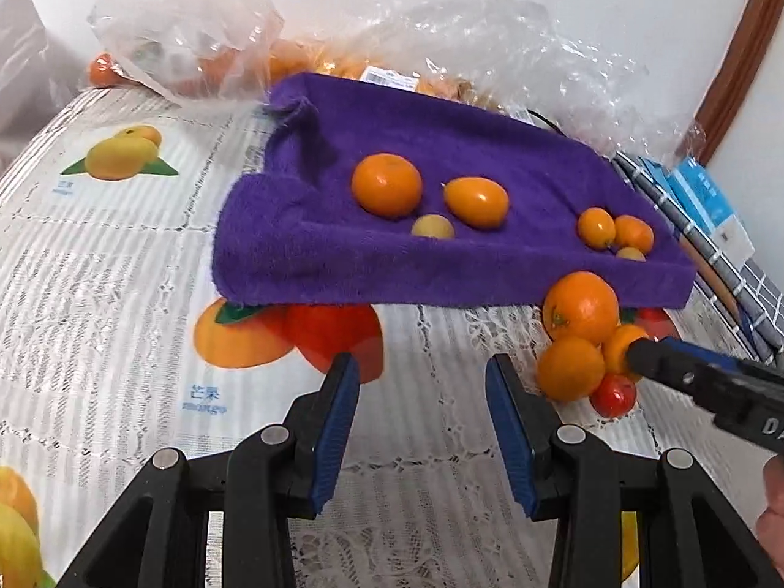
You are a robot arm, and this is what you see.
**Question:** Would a person carrying the oval orange fruit located at <579, 302> over to the purple towel located at <293, 239> have to move it toward the right or the left side of the photo?
**Answer:** left

**Question:** The smooth yellow-orange fruit located at <477, 200> doesn't move. Which way, right or left, does the purple towel located at <293, 239> need to travel in the image to reach it?
**Answer:** right

**Question:** Quick one: in the image, is the small red fruit located at <613, 399> right of the smooth yellow-orange fruit located at <477, 200> or left of it?
**Answer:** right

**Question:** To get to the small red fruit located at <613, 399>, what vertical direction in the photo does the smooth yellow-orange fruit located at <477, 200> need to move in?
**Answer:** down

**Question:** is the smooth yellow-orange fruit located at <477, 200> more than 9.3 cm across
True or false?
**Answer:** false

**Question:** For the smooth yellow-orange fruit located at <477, 200> to reach the purple towel located at <293, 239>, which depth direction relative to the camera is needed: farther or closer?
**Answer:** closer

